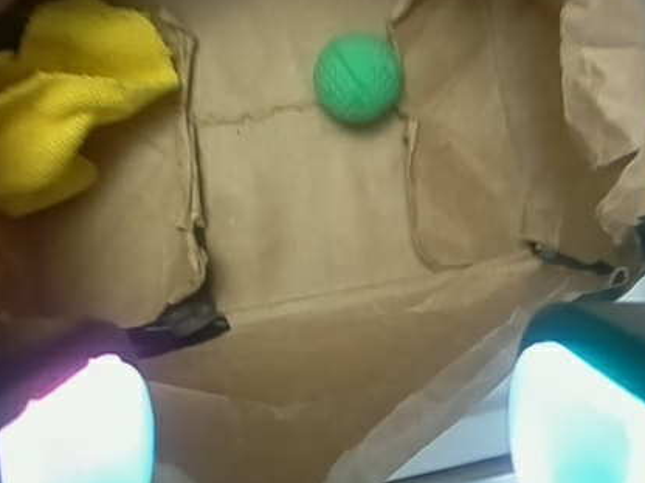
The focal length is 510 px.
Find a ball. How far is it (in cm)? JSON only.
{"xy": [355, 79], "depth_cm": 24.3}
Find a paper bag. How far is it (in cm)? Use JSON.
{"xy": [585, 11], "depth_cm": 15.8}
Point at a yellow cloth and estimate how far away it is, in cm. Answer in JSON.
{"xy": [34, 112], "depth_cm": 20.3}
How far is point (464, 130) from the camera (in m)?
0.265
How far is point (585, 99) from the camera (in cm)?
15.8
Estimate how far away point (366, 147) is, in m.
0.265
